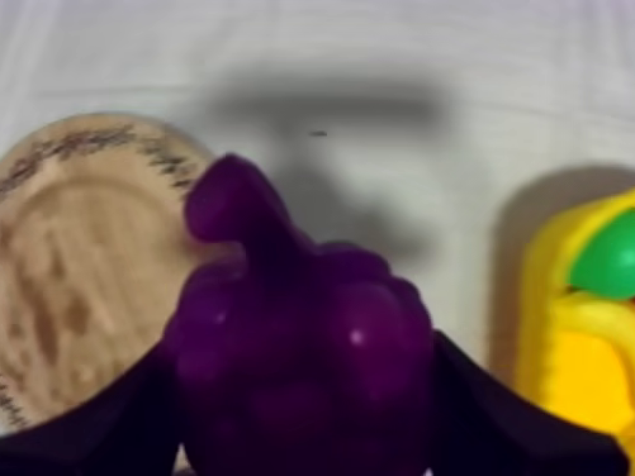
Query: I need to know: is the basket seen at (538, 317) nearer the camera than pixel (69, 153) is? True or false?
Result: true
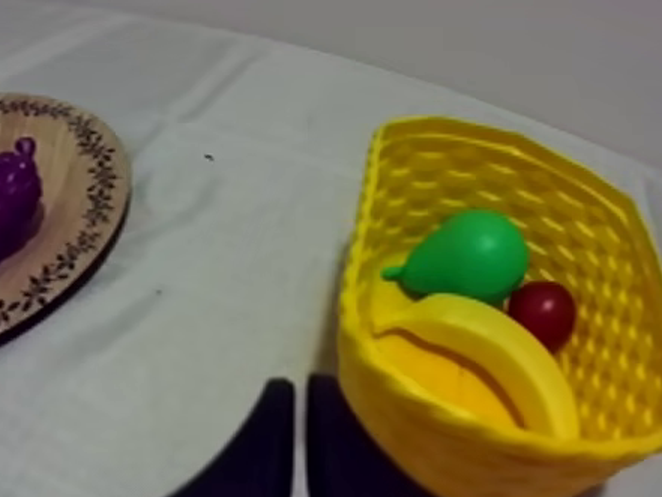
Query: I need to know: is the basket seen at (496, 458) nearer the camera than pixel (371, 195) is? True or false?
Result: true
